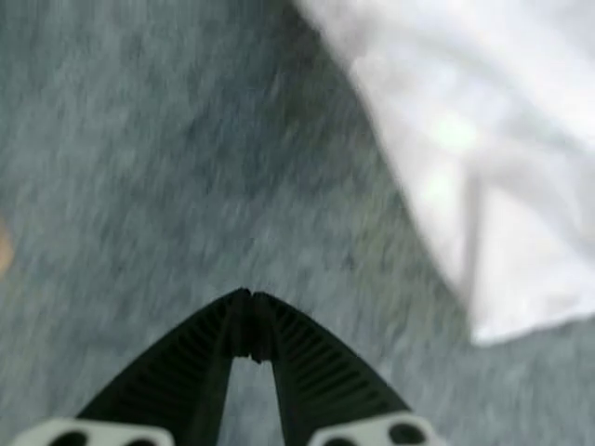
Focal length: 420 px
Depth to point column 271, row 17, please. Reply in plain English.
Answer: Its depth is about 173mm.
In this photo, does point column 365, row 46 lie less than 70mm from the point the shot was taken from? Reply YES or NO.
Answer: NO
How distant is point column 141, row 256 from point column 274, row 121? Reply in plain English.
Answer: approx 76mm
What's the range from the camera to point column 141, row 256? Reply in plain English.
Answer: The depth is 169mm.
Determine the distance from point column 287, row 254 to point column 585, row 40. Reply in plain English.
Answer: Roughly 152mm in a straight line.
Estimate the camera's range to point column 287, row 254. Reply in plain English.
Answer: About 173mm.
